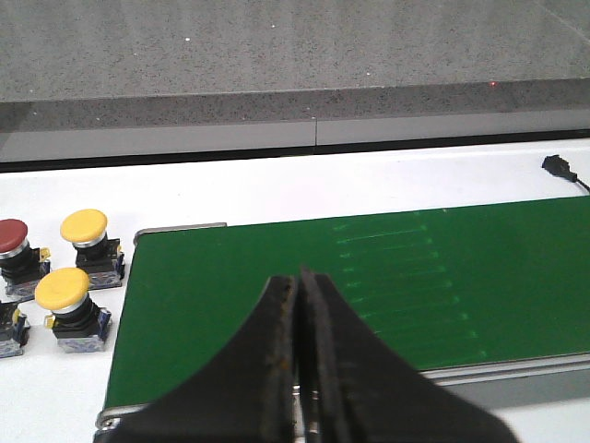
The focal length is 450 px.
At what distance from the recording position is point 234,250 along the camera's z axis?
1.242ft

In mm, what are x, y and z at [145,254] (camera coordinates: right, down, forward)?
(-125, 44, 376)

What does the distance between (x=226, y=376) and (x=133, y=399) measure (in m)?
0.26

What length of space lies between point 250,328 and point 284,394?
0.065 feet

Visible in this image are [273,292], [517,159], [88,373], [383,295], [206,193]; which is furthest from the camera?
[517,159]

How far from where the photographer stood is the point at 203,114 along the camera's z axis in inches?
21.18

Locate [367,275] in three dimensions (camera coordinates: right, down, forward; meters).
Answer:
(0.056, 0.059, 0.357)

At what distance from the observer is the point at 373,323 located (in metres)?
0.33

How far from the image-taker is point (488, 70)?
1.831 feet

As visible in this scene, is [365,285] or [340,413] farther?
[365,285]

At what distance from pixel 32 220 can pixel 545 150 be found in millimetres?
628

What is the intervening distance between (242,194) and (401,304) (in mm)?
257

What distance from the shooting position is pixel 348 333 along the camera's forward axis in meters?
0.09

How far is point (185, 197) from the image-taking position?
0.53 metres

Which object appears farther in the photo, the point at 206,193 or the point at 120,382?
the point at 206,193

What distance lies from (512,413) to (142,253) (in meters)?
0.32

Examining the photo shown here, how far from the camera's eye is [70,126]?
536 millimetres

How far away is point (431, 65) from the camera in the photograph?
1.870 feet

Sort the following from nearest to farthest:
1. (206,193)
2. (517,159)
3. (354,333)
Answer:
(354,333) < (206,193) < (517,159)

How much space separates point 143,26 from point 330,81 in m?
0.31

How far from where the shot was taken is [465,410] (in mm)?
61

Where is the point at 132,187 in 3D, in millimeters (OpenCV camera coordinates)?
(-196, -16, 544)
